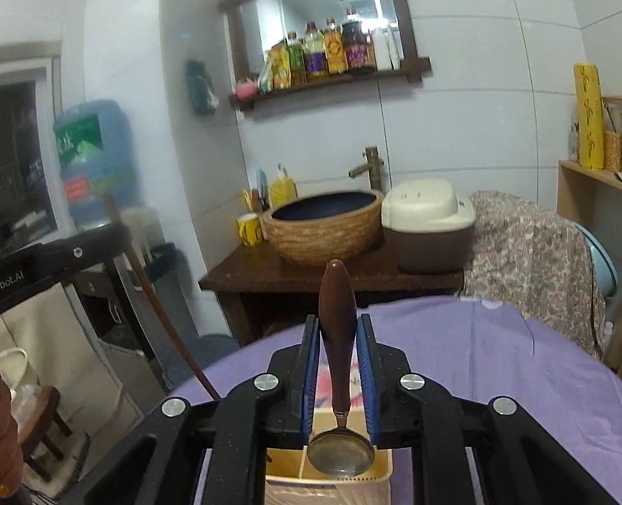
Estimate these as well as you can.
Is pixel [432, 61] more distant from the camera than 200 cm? no
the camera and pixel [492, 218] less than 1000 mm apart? yes
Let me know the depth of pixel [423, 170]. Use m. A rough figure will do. The camera is 1.05 m from pixel [423, 170].
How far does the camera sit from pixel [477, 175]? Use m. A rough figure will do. I'd say 0.98 m.
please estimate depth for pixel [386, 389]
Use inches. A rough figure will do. 3 in or so.
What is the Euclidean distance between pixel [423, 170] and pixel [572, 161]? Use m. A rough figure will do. About 0.61 m apart.
